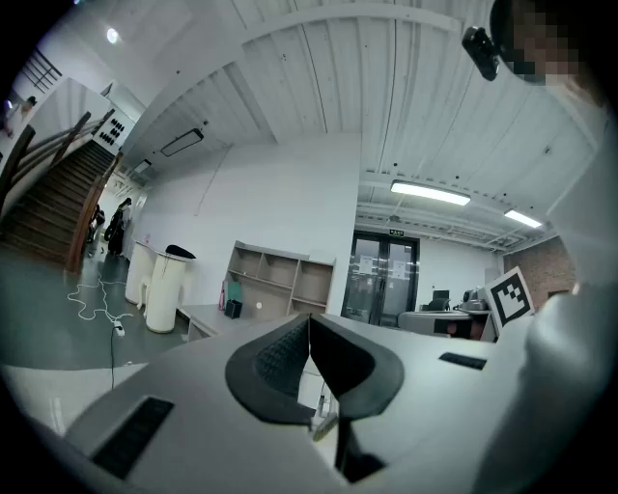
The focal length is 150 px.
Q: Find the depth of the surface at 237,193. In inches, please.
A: ~62.7 inches
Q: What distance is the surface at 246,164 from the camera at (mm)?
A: ~1718 millimetres
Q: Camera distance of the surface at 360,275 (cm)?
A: ~344.0 centimetres
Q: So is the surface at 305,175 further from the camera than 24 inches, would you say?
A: yes
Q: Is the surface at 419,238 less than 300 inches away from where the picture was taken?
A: yes
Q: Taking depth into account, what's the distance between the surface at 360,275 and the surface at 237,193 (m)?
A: ~3.138 metres
